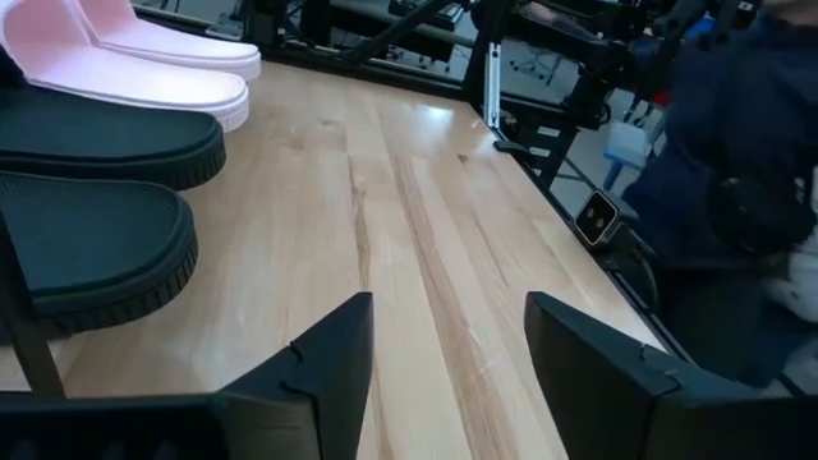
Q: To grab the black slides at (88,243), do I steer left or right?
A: Left
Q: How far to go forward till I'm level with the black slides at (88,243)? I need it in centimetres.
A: About 4.7 centimeters
